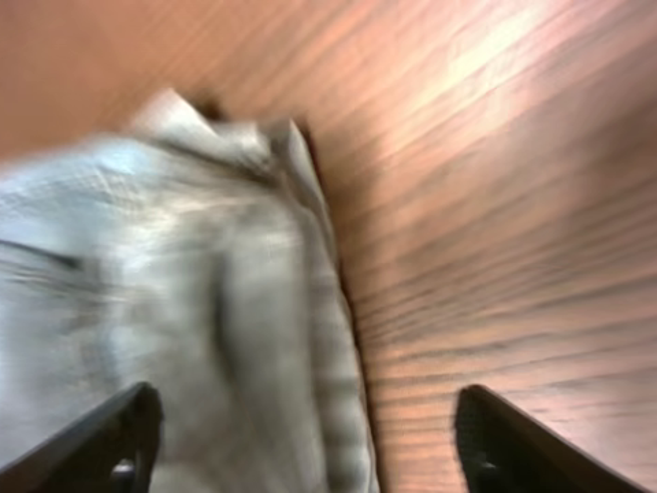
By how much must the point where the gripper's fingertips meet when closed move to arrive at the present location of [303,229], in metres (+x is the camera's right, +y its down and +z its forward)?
(-0.004, -0.040, 0.050)

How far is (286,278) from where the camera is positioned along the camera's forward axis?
146mm

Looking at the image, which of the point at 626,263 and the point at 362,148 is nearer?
the point at 626,263

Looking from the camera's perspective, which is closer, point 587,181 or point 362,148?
point 587,181

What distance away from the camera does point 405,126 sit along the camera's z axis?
0.135 metres

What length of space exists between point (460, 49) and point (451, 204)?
0.043 meters

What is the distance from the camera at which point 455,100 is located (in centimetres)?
12.7

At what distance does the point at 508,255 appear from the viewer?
0.134m

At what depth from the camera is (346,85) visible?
13.8 centimetres

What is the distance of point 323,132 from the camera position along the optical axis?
0.146m

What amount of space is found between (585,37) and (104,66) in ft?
0.558

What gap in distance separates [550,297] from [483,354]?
0.029 m

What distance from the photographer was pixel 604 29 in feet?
0.355

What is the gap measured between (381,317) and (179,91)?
4.44 inches

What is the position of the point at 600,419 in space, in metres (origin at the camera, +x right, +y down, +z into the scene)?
(0.083, 0.053, 0.138)

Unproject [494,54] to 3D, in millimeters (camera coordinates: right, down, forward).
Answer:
(44, -51, 119)

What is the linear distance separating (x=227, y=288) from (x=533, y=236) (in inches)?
3.85

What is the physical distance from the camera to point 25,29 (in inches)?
7.49

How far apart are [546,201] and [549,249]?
14 millimetres

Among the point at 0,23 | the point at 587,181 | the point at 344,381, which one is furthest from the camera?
the point at 0,23

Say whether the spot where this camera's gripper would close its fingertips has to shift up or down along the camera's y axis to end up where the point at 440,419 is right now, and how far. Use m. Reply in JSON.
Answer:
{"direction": "down", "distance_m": 0.028}

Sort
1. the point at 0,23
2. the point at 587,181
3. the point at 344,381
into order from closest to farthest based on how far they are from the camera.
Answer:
the point at 587,181
the point at 344,381
the point at 0,23

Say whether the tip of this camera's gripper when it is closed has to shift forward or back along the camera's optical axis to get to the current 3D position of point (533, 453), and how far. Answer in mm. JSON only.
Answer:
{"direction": "back", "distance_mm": 29}

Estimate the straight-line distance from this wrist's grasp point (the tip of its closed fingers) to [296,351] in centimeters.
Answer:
5.6

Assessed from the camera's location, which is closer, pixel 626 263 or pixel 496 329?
pixel 626 263

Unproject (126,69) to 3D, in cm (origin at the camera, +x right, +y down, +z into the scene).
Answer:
(-8.1, -7.1, 17.3)

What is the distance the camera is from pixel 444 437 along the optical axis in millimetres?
164
